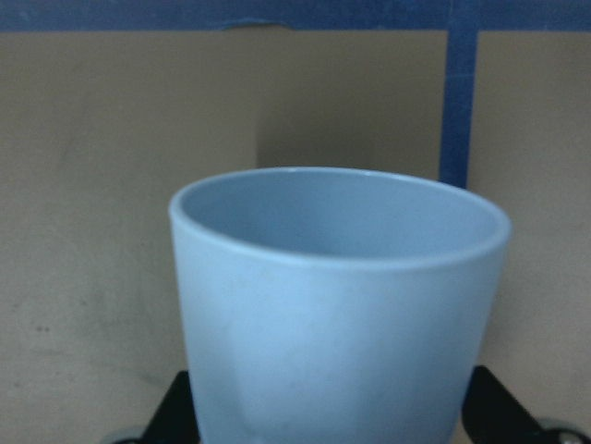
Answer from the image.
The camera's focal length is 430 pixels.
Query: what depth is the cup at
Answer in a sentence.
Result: Its depth is about 89 mm.
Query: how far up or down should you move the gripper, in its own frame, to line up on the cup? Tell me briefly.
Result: Target offset 52 mm up.
